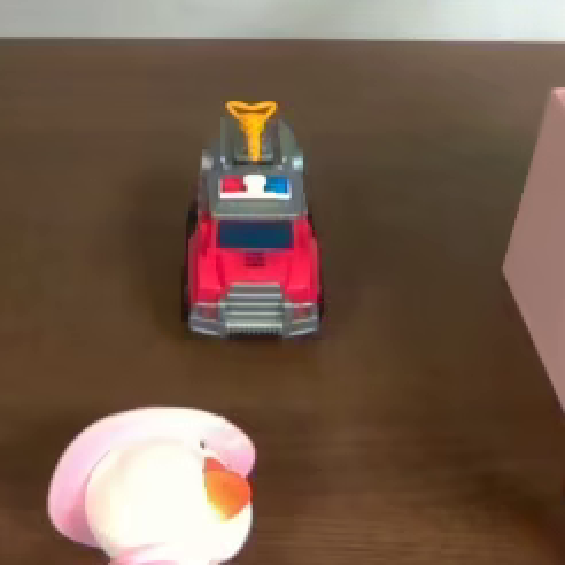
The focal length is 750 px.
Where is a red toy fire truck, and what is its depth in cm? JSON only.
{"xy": [253, 274], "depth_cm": 32.4}
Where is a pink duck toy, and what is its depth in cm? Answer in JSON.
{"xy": [152, 490], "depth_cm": 22.9}
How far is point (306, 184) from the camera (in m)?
0.448
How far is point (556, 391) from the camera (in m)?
0.317
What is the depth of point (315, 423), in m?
0.305
